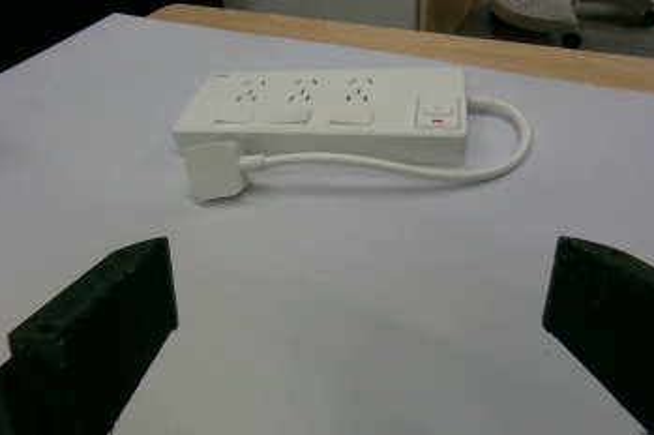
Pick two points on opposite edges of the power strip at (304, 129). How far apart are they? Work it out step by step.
Actual span ~ 25.4 cm
Endpoints: (175, 138), (521, 115)
Span in pixels = sqrt((521 - 175)**2 + (138 - 115)**2) = 347 px
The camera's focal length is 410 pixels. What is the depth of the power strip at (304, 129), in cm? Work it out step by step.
Distance from the camera = focal length * actual span / span in pixels = 410 * 25.4 / 347 = 30.0 cm
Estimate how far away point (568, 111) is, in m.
0.29
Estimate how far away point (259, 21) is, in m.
0.54
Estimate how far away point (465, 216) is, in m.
0.24
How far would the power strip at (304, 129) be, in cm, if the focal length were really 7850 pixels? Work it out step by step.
Distance from the camera = focal length * actual span / span in pixels = 7850 * 25.4 / 347 = 574.6 cm
